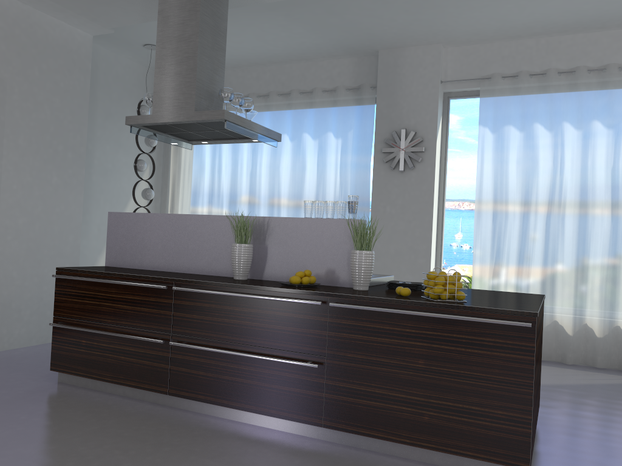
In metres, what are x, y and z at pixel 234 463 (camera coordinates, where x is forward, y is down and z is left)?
(2.71, 1.16, 0.39)

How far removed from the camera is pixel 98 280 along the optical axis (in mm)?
3736

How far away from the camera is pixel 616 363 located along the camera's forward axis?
17.9 ft

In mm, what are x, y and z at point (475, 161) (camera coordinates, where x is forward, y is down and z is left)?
(6264, -837, -1911)

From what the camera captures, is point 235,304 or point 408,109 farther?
point 408,109

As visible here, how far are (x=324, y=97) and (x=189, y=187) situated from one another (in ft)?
7.67

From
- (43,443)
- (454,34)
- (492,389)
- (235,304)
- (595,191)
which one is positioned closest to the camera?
(492,389)

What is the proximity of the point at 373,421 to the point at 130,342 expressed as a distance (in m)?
1.75

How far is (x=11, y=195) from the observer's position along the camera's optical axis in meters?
4.94

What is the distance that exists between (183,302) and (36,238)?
2518 mm

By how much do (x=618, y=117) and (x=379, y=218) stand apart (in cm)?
269

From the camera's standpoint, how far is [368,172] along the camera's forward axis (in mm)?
6594

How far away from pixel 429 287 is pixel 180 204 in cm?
548

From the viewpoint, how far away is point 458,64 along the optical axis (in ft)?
20.5

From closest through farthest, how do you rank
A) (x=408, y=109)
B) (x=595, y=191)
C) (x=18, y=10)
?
(x=18, y=10) → (x=595, y=191) → (x=408, y=109)

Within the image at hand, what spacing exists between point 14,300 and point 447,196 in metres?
4.71

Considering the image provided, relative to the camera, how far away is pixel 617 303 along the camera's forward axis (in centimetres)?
546

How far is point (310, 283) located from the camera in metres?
3.42

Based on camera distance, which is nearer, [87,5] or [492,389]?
[492,389]

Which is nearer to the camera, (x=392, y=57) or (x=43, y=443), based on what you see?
(x=43, y=443)

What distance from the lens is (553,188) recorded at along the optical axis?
5707 mm

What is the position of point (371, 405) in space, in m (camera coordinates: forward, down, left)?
(2.93, 0.94, -0.33)

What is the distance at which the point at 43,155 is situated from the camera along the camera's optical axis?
17.1ft
